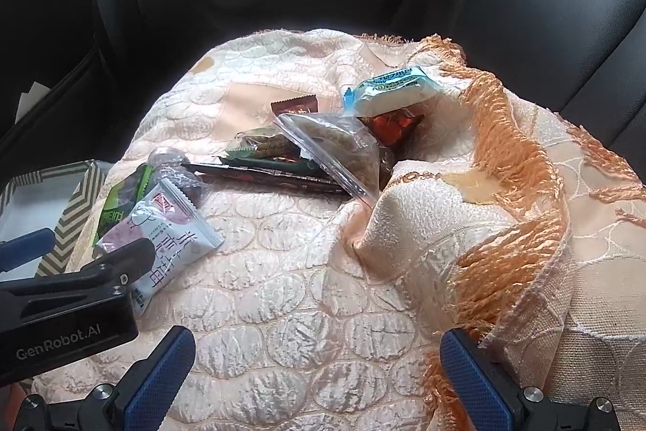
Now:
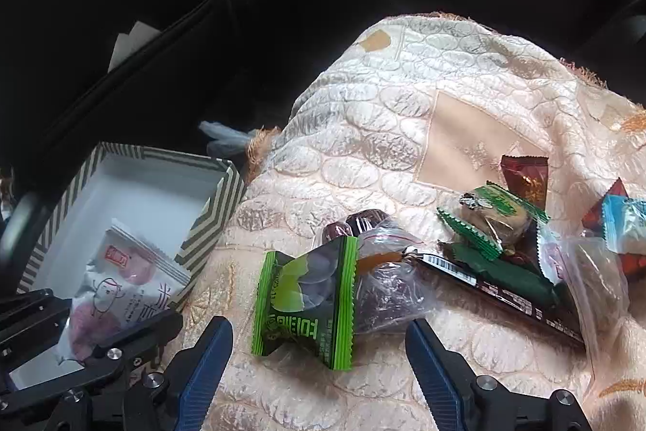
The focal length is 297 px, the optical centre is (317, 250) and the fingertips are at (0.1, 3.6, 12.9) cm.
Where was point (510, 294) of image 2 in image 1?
[260, 169]
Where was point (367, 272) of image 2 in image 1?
[152, 177]
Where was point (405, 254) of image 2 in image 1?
[177, 162]
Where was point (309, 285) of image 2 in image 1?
[122, 193]
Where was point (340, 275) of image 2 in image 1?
[139, 186]
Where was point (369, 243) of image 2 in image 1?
[156, 162]
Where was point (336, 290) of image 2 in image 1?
[136, 194]
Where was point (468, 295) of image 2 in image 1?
[234, 182]
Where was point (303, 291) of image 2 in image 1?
[119, 197]
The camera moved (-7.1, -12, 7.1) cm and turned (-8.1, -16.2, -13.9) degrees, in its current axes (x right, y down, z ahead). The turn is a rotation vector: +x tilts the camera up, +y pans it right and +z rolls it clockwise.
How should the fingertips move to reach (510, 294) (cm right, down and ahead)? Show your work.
In image 1: (260, 169)
Lens distortion: too large to triangulate
Estimated depth ≈ 14.1 cm
Right of the camera ≈ 11.0 cm
Down from the camera ≈ 2.5 cm
Offset = (right, down, depth) - fingertips = (11.0, 2.5, 14.1) - (0.1, 3.6, 12.9) = (10.9, -1.1, 1.2) cm
Would closing now pinch that exact spot? no
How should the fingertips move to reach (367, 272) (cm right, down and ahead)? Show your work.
In image 1: (152, 177)
Lens distortion: too large to triangulate
Estimated depth ≈ 13.8 cm
Right of the camera = (x - centre x) · depth / focal length = (367 - 317) · 13.8 / 297 = 2.3 cm
Down from the camera = (y - centre y) · depth / focal length = (272 - 250) · 13.8 / 297 = 1.0 cm
Offset = (right, down, depth) - fingertips = (2.3, 1.0, 13.8) - (0.1, 3.6, 12.9) = (2.2, -2.6, 0.9) cm
Would closing now pinch that exact spot? no
